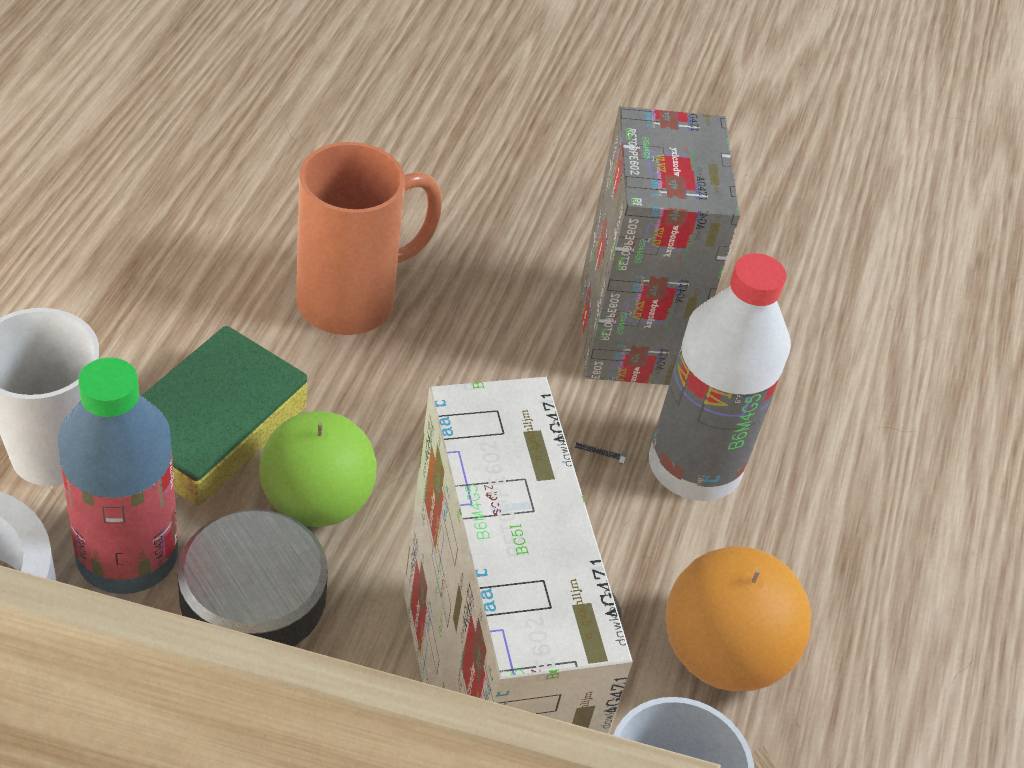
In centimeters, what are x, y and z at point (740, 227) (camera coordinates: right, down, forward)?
(17.4, -11.9, 118.6)

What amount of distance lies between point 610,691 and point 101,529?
31.4 cm

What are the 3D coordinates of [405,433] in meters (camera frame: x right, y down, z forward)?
(-0.069, 0.032, 1.014)

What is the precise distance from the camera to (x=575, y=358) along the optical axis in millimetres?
1076

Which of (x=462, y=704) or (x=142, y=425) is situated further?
(x=142, y=425)

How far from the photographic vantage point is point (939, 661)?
3.110ft

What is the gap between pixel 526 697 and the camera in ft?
2.31

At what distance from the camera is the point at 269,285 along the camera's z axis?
108.6cm

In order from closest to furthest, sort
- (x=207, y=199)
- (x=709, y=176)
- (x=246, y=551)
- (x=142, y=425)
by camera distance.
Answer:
(x=142, y=425), (x=246, y=551), (x=709, y=176), (x=207, y=199)

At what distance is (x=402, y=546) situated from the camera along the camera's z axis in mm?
955

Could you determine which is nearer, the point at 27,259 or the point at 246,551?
the point at 246,551

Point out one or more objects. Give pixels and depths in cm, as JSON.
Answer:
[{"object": "mug", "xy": [354, 240], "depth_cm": 99.8}, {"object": "bottle", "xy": [722, 383], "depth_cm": 92.3}]

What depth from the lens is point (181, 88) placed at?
1.21m

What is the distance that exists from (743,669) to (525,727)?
420 millimetres

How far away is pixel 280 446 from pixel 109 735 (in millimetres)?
404

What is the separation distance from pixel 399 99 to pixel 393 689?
826mm

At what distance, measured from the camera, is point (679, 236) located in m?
0.96

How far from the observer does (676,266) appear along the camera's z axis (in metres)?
0.98
